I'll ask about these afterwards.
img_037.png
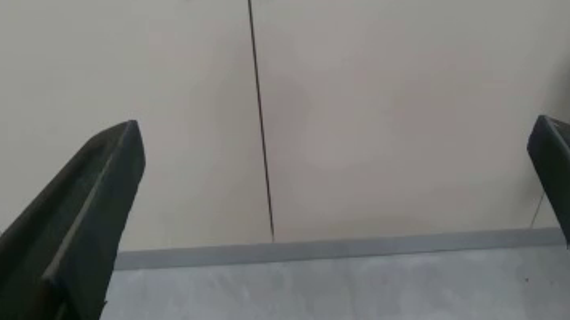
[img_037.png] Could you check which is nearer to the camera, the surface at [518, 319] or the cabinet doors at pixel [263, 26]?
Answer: The cabinet doors at pixel [263, 26].
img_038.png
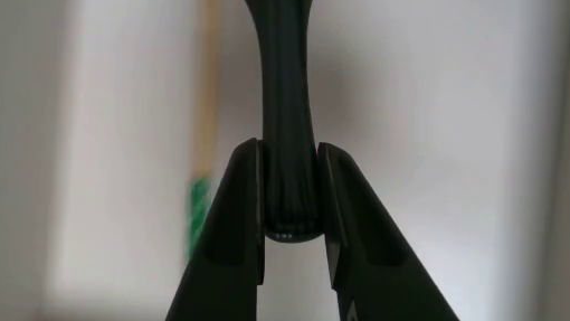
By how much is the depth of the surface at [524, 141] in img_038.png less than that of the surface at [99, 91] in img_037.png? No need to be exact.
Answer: 16 inches.
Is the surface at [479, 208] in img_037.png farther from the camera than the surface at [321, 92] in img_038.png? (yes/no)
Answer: Yes.
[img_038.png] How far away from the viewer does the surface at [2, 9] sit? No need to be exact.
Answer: 8 inches.
